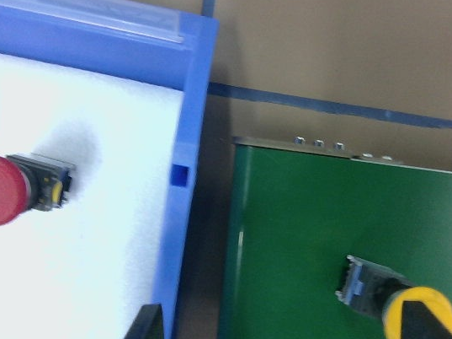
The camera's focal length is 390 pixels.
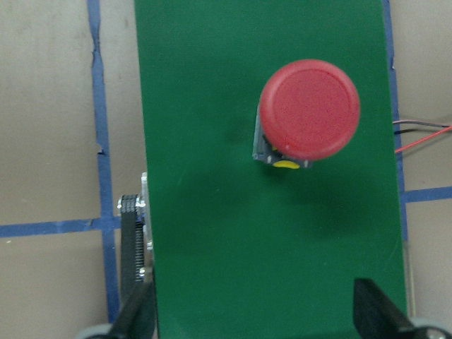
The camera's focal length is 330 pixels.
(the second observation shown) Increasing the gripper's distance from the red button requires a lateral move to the left.
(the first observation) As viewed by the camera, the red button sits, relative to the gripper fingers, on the left.
